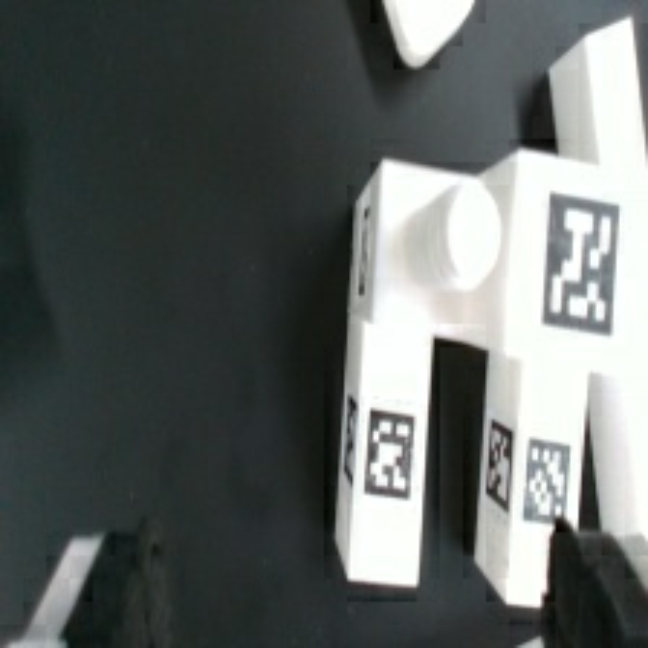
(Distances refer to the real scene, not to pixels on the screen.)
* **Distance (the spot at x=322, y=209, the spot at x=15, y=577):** 170 mm
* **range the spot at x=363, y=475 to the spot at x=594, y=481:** 123 mm
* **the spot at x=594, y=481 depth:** 225 mm
